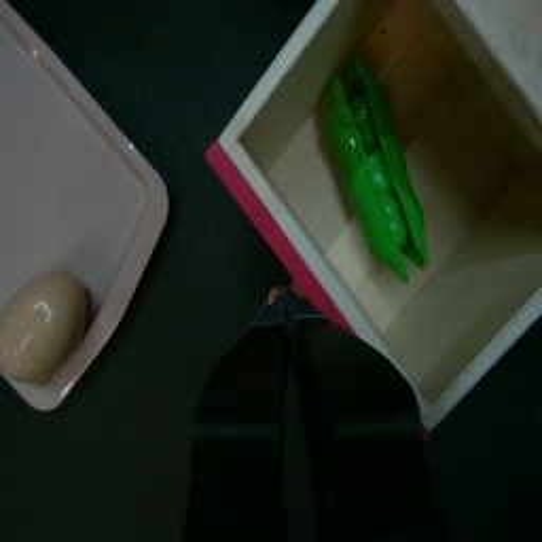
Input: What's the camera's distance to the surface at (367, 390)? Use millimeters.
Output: By my estimate, the surface at (367, 390) is 79 millimeters from the camera.
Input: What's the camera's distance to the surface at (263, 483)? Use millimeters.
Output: By my estimate, the surface at (263, 483) is 71 millimeters from the camera.
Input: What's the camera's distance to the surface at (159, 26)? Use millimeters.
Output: By my estimate, the surface at (159, 26) is 232 millimeters from the camera.
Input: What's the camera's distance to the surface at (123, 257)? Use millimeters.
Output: By my estimate, the surface at (123, 257) is 234 millimeters from the camera.
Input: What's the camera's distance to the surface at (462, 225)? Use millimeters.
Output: By my estimate, the surface at (462, 225) is 208 millimeters from the camera.
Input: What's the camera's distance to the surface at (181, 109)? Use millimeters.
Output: By my estimate, the surface at (181, 109) is 232 millimeters from the camera.
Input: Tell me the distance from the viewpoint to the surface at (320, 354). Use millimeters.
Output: Looking through the camera, the surface at (320, 354) is about 94 millimeters away.
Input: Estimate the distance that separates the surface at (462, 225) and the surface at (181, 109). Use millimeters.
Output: Going straight from the surface at (462, 225) to the surface at (181, 109) covers 196 millimeters.
